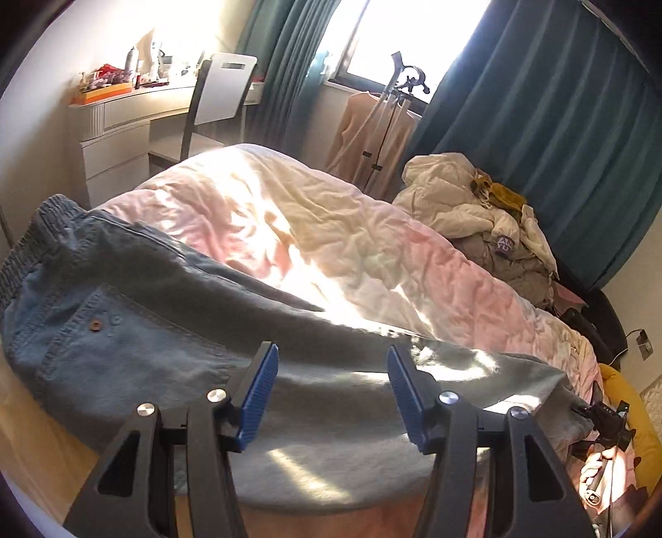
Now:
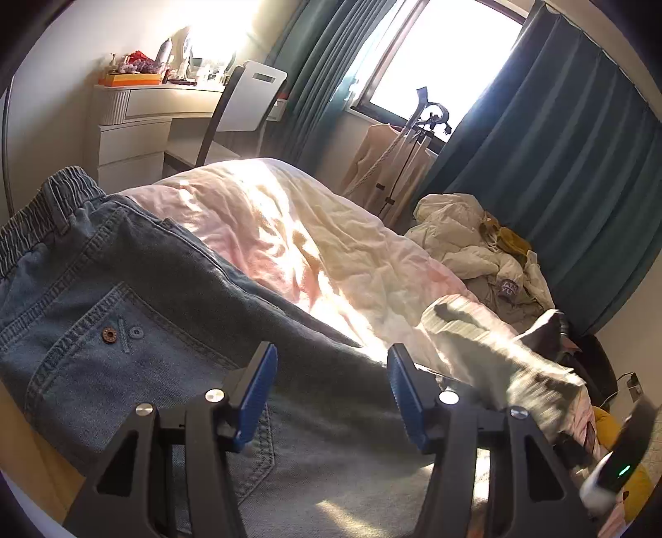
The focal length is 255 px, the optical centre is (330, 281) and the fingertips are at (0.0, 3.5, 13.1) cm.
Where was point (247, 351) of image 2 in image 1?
[211, 324]
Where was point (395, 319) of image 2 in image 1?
[370, 283]
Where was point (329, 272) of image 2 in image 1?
[300, 244]
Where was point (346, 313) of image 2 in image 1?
[318, 282]
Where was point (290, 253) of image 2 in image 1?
[262, 232]
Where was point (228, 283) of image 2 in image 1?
[190, 268]
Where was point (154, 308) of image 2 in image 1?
[131, 299]
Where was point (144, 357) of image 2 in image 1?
[123, 338]
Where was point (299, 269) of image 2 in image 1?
[271, 246]
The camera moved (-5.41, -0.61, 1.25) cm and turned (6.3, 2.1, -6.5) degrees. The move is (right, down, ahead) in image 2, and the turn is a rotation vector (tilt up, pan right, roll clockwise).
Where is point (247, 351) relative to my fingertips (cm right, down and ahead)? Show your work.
In image 1: (211, 324)
Lens distortion: too large to triangulate
Estimated depth ~ 19.1 cm
Right of the camera ~ -6.7 cm
Down from the camera ~ 5.6 cm
From the fingertips = (right, down, depth) - fingertips = (-6.7, 5.6, 19.1) - (0.0, 3.5, 13.1) = (-6.7, 2.1, 6.0) cm
Between the fingers? no
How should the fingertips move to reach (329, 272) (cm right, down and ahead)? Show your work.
In image 1: (300, 244)
Lens distortion: small
With the camera's turn undone = (300, 244) rotated by (-6.3, -2.1, 6.5) degrees = (294, 268)
Shift in x = 294 - 329 = -35 px
Pixels from centre = 294 - 330 = -36 px
Depth = (focal length * move right - pixels from centre * move ahead) / shift = (255 * (-5.41) - (-36) * 1.25) / (-35) = (-1379.55 - (-45)) / (-35) = -1334.55 / (-35) = 38.1 cm
Right of the camera ~ -0.3 cm
Down from the camera ~ -1.3 cm
From the fingertips = (right, down, depth) - fingertips = (-0.3, -1.3, 38.1) - (0.0, 3.5, 13.1) = (-0.3, -4.8, 25.0) cm
Between the fingers? no
